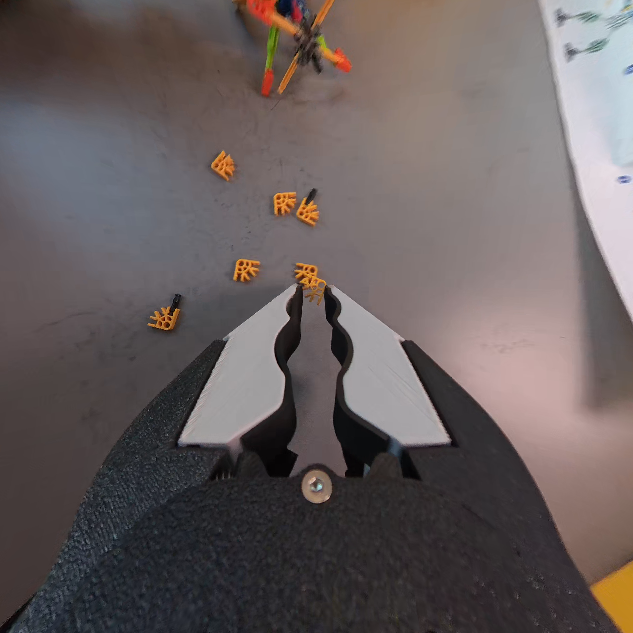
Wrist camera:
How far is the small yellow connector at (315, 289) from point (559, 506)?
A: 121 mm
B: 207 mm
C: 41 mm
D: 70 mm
B
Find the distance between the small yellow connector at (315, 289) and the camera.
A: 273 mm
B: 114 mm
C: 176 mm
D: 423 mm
C
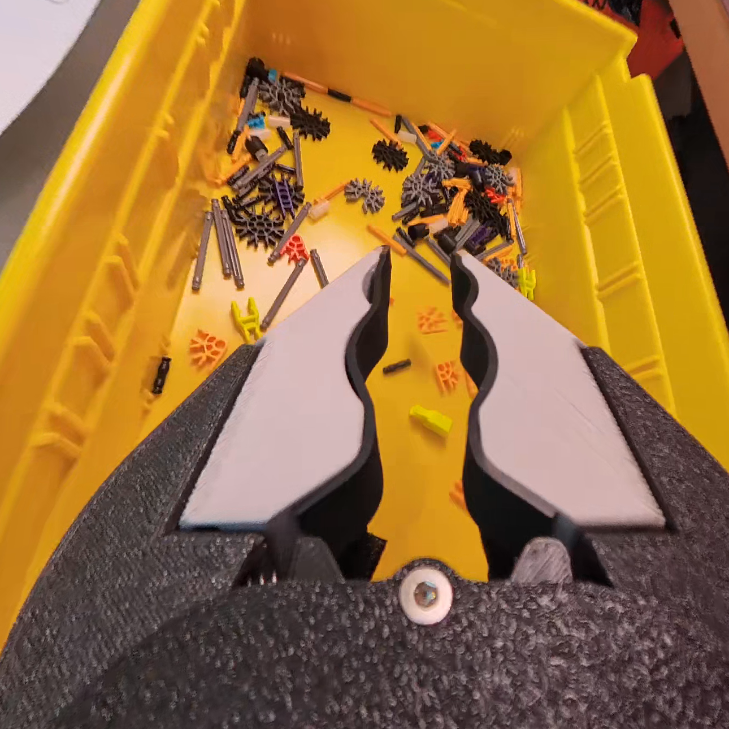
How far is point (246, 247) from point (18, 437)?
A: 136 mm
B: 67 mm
A
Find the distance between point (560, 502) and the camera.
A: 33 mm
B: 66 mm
B
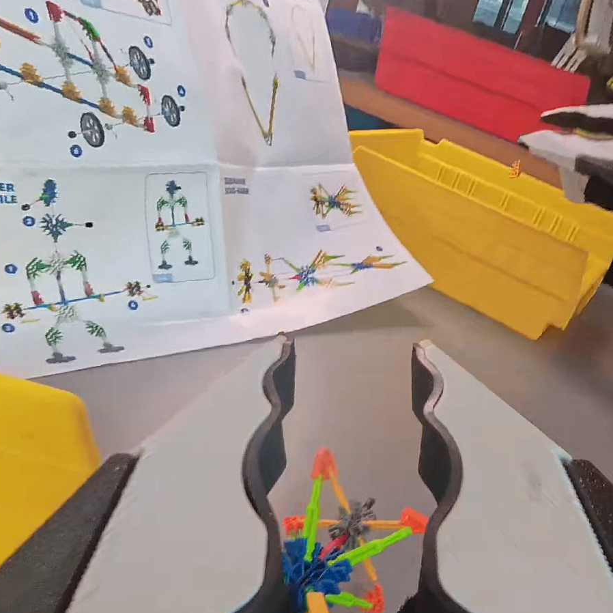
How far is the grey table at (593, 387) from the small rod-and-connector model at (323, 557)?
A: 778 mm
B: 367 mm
B
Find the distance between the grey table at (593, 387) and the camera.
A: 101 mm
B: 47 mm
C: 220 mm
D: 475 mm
D
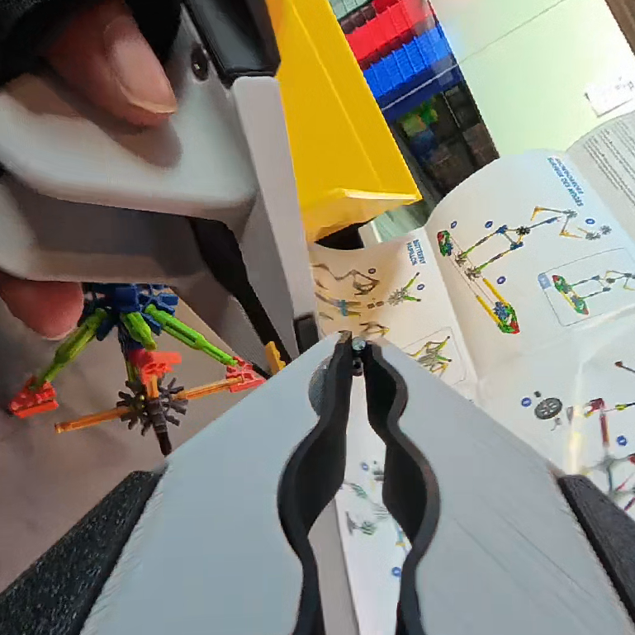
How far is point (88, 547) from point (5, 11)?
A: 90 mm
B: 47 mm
A
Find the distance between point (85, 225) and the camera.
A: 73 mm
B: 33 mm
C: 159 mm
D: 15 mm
C
